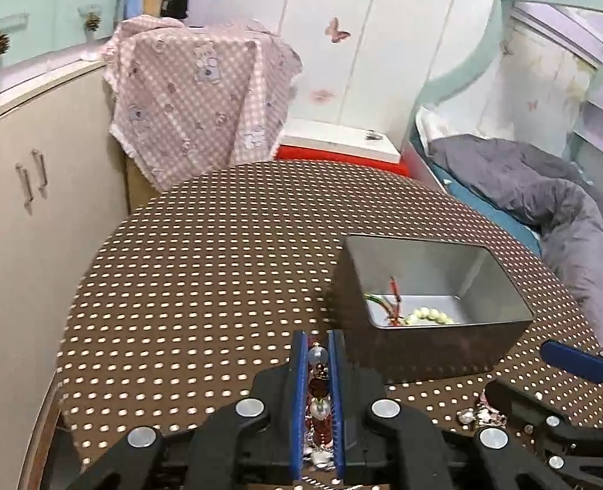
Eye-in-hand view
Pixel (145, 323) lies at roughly 242 millimeters from the camera.
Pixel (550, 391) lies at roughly 242 millimeters from the camera.
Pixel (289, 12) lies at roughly 1384 millimeters from the camera.
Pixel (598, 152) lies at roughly 1475 millimeters from the camera.
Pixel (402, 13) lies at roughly 1374 millimeters from the camera.
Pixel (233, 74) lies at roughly 919 millimeters from the camera.
